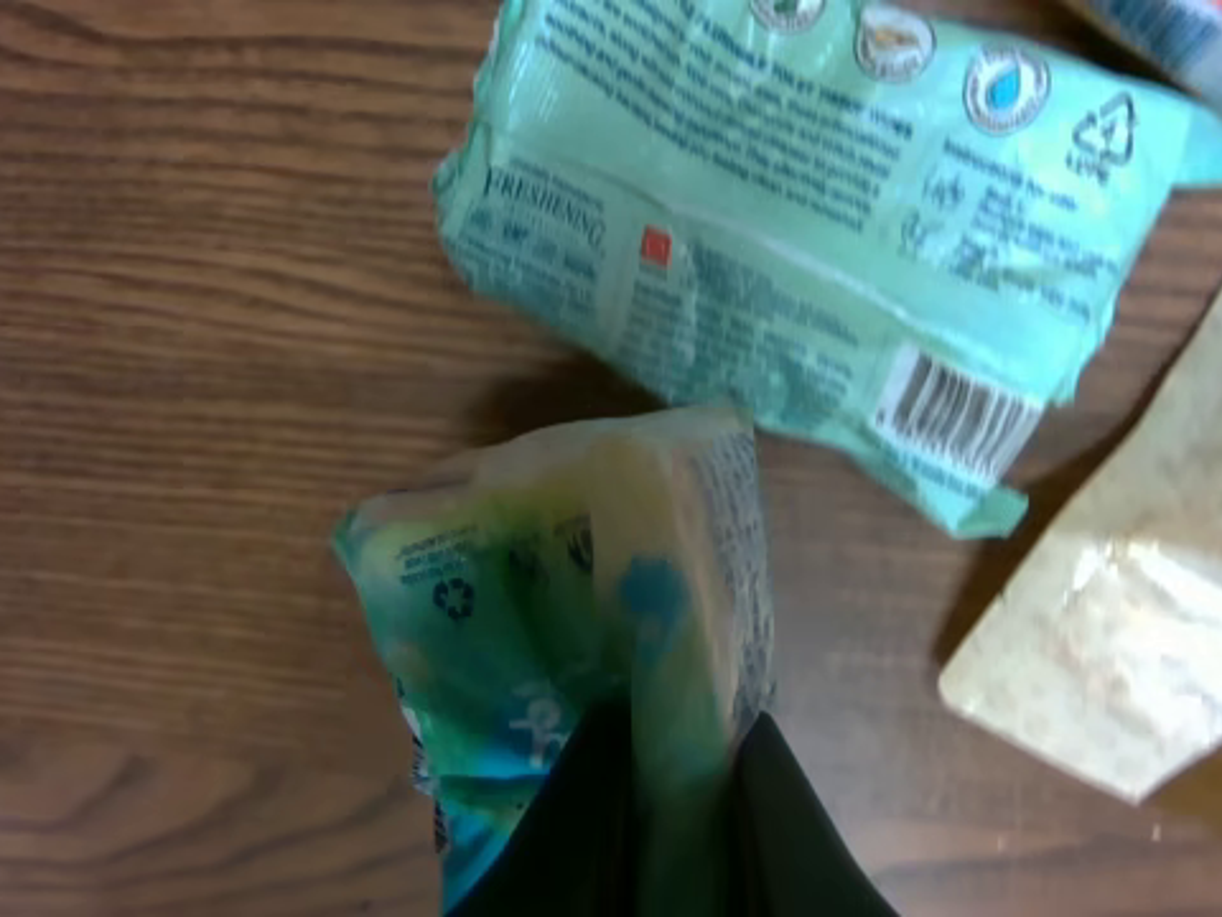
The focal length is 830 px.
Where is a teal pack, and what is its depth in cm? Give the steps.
Pixel: (810, 199)
Edges: (493, 49), (1104, 330)
Span in pixels = √((1104 - 493)² + (330 - 49)²) = 673 px
True span ≈ 10.2 cm
Distance from the camera = focal length × true span / span in pixels = 830 × 10.2 / 673 = 12.6 cm
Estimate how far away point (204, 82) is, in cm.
15.2
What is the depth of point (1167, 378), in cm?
15.3
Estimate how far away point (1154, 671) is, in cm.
14.1
